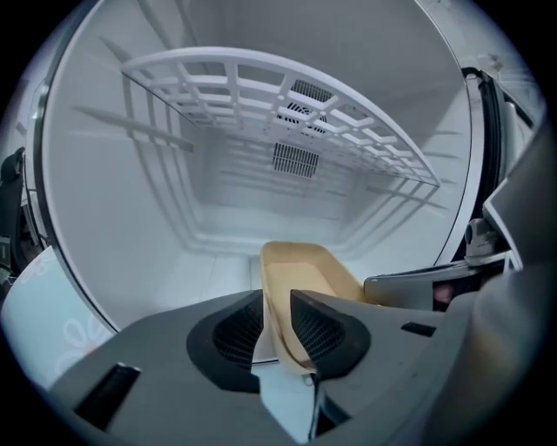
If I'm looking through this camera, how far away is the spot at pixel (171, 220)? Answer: 14 cm
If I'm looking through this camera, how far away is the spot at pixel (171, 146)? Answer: 11 cm
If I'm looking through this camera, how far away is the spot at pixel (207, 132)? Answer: 17 cm
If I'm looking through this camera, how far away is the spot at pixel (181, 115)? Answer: 10 cm
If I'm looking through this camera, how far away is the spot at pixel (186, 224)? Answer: 19 cm
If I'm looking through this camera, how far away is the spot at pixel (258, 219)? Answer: 26 cm
